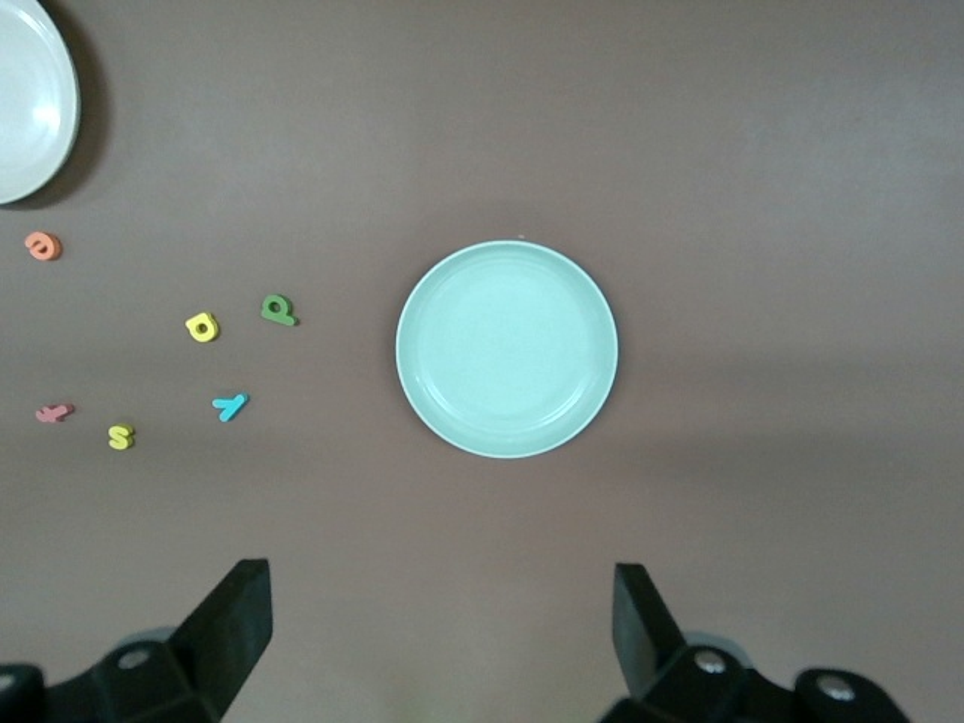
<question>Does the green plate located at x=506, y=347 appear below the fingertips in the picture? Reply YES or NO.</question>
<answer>NO</answer>
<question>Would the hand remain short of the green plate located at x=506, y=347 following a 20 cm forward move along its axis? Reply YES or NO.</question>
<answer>YES</answer>
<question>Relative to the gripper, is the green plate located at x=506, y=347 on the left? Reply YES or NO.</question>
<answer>NO</answer>
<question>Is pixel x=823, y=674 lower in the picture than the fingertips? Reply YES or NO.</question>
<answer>YES</answer>
